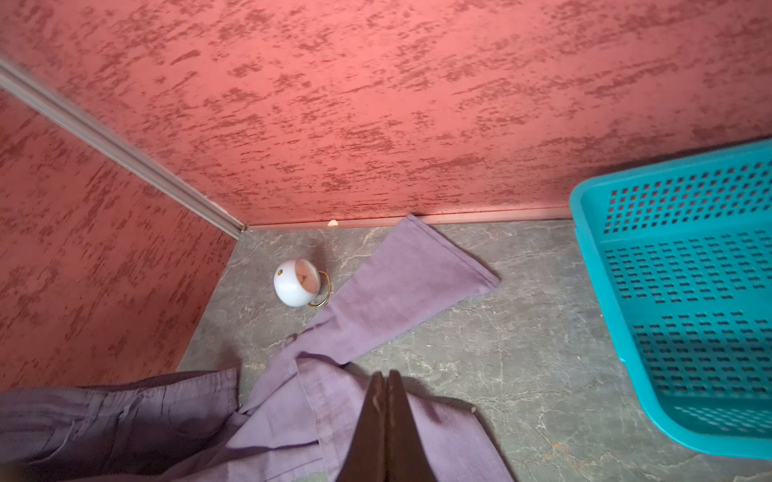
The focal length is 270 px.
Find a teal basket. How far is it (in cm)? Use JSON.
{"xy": [674, 223], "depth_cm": 35.9}
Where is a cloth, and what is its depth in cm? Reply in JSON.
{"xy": [288, 436], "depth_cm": 45.0}
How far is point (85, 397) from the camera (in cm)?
35.5
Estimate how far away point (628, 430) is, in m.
0.301
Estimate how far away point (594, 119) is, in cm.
32.1
